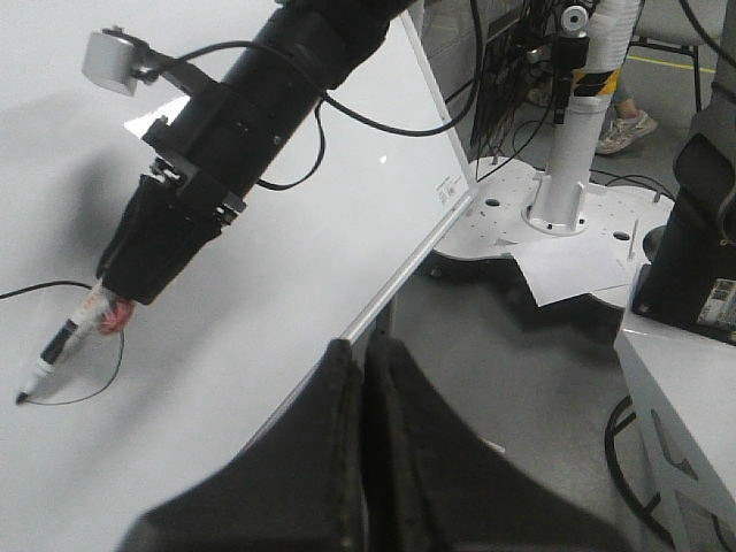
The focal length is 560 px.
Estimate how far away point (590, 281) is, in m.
1.665
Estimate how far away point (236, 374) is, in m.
0.472
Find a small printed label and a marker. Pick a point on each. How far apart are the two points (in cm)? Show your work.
Small printed label: pixel (719, 309), depth ≈ 47.7 cm
Marker: pixel (87, 315), depth ≈ 35.1 cm
Gap in the image plane ≈ 46.7 cm
Depth gap = 47.7 − 35.1 = 12.6 cm
Distance = √(gap in the image plane² + depth gap²) = √(46.7² + 12.6²) = 48.4 cm
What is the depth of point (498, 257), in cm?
177.3
